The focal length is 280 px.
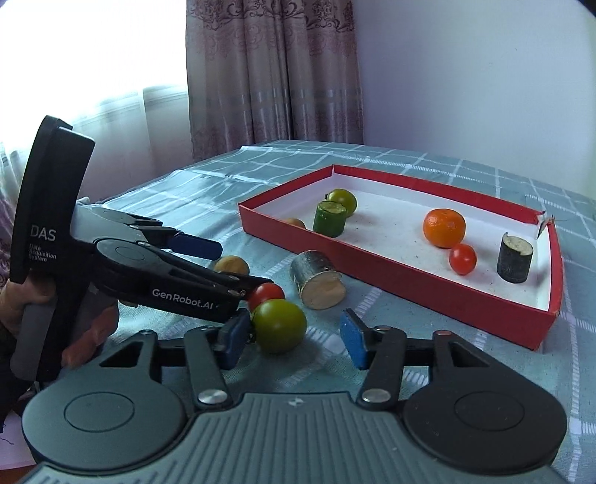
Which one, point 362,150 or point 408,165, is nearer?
point 408,165

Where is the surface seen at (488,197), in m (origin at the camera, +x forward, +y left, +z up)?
(0.279, -0.237, 0.063)

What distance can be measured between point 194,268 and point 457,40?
1.262 metres

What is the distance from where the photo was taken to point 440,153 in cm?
107.4

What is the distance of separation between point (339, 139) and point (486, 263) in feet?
4.112

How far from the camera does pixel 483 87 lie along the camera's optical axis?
768mm

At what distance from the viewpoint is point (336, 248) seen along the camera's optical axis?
22.7cm

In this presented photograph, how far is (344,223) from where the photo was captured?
285 millimetres

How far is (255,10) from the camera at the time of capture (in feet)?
2.513

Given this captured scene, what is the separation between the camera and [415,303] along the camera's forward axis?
0.648ft

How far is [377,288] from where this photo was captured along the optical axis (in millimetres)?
218

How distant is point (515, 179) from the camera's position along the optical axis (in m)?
0.449

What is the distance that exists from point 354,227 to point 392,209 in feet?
0.233

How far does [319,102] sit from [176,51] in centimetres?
71.8

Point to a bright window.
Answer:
(93,56)

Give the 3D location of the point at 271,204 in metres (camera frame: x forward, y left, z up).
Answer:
(0.346, 0.029, 0.055)

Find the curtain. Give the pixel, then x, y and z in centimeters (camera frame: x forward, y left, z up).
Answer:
[275,70], at (96.5, 7.8, 72.1)

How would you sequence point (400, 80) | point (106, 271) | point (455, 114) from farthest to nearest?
point (400, 80) > point (455, 114) > point (106, 271)

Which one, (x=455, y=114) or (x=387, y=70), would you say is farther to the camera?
(x=387, y=70)
